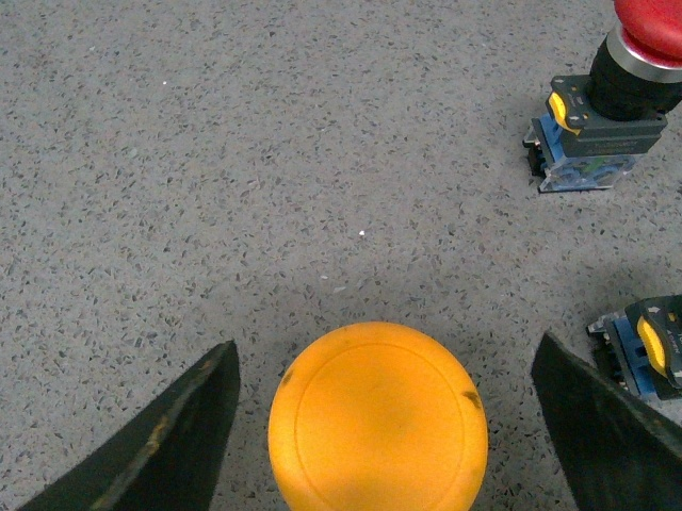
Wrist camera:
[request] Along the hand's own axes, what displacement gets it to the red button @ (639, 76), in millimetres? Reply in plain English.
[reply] In the end effector's own frame, reaching the red button @ (639, 76) takes a move of 83 mm to the right, 51 mm up and 64 mm forward.
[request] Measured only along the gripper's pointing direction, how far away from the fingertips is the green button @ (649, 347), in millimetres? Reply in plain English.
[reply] The gripper's remaining advance to be level with the green button @ (649, 347) is 11 mm.
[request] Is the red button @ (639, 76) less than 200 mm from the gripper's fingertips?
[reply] yes
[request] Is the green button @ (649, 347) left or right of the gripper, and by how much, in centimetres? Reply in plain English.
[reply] Measured left/right from the fingertips, the green button @ (649, 347) sits 7.7 cm to the right.
